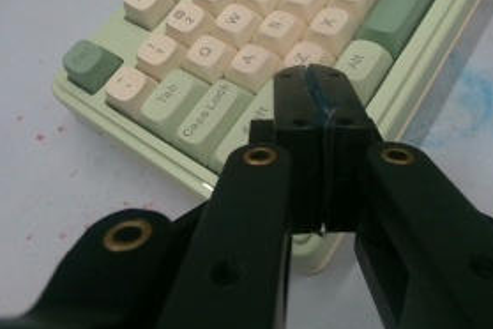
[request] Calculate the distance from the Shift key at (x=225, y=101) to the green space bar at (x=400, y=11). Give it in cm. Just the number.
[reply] 7.4
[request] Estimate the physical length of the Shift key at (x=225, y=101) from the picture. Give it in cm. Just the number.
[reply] 3.0
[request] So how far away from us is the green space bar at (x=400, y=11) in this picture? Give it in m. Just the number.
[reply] 0.145
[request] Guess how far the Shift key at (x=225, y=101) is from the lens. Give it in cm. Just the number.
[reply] 14.1
